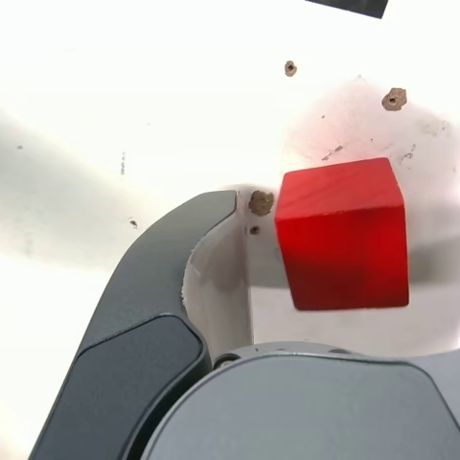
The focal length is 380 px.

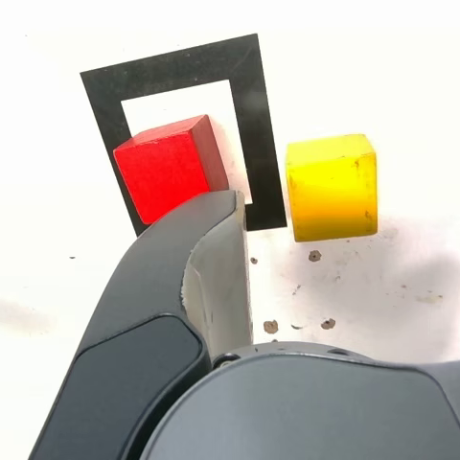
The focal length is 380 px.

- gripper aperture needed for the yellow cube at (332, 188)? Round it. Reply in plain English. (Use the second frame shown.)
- The yellow cube at (332, 188) measures 4cm across.
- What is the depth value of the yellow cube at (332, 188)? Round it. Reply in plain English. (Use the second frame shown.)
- The distance between the camera and the yellow cube at (332, 188) comes out to 17cm.
